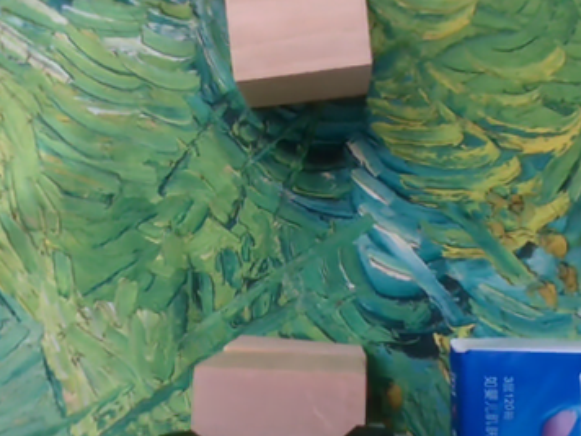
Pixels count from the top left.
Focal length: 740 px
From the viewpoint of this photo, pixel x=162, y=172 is 37.3 cm away.
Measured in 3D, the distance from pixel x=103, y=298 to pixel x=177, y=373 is 5.3 cm.
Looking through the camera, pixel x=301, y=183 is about 36.9 cm away.
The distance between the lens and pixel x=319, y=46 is 31.7 cm.
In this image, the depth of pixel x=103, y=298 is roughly 36.9 cm.
